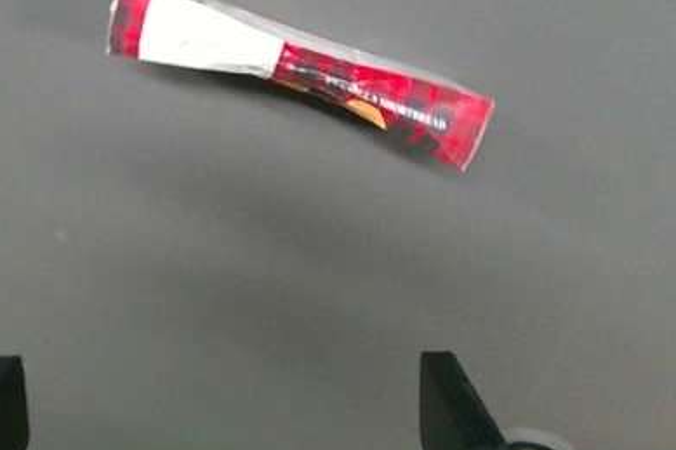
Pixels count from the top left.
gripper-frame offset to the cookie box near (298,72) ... Right 1 in, up 2 in, forward 8 in
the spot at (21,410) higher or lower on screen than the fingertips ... Lower
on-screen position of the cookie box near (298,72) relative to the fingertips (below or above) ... Above
